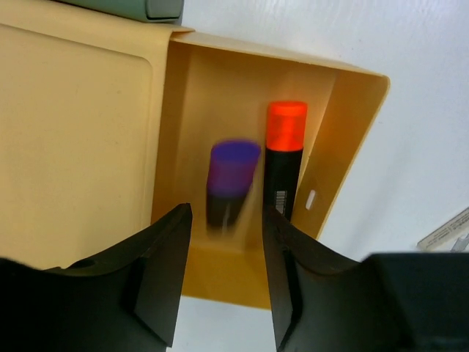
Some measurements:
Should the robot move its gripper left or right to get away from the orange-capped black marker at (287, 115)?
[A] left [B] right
A

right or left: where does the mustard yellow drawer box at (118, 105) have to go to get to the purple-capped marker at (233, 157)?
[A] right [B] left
A

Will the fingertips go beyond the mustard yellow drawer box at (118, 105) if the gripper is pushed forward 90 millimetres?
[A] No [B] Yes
B

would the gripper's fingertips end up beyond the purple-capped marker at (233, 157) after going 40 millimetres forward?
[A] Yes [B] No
B

